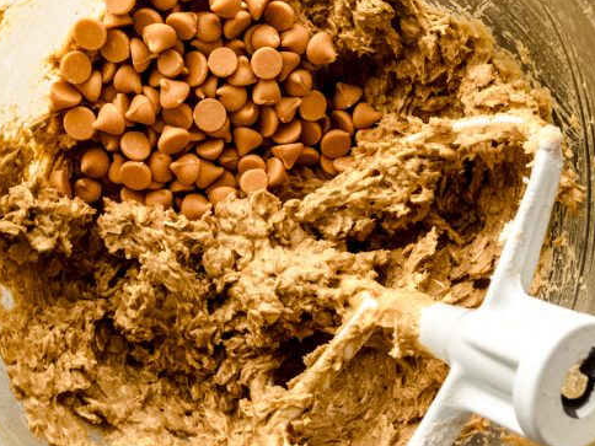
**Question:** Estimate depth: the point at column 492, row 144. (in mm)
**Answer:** 493

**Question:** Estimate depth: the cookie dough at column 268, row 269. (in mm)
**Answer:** 504

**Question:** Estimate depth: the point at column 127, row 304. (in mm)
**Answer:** 506

